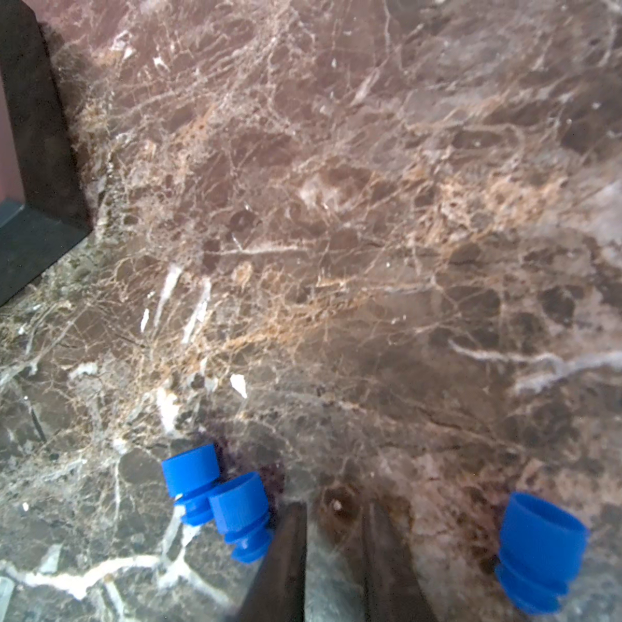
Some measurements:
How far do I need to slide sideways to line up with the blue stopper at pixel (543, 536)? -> The lateral shift required before the jaws line up with the blue stopper at pixel (543, 536) is 1.8in to the right.
